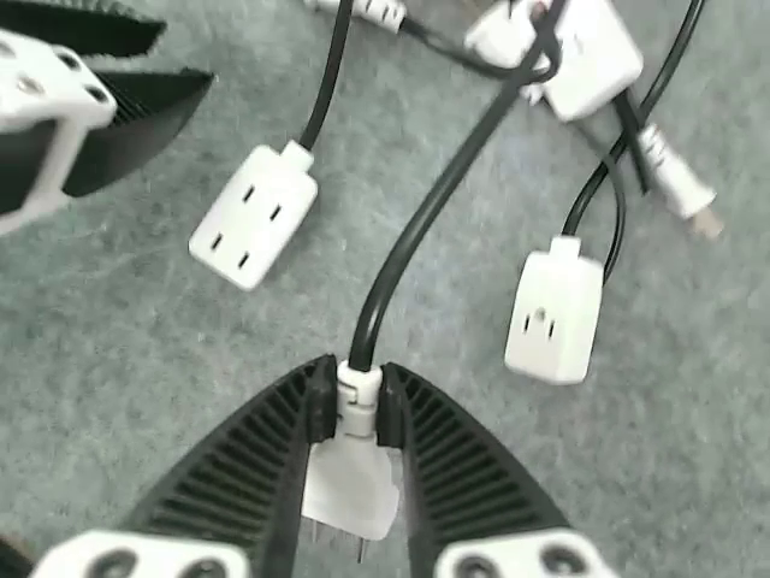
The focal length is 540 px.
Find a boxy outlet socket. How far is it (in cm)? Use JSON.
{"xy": [554, 312], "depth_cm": 22.2}
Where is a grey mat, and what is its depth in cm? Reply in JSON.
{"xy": [122, 363], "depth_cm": 23.0}
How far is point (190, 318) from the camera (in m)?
0.233
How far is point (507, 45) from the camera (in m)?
0.214
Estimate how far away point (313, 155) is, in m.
0.224
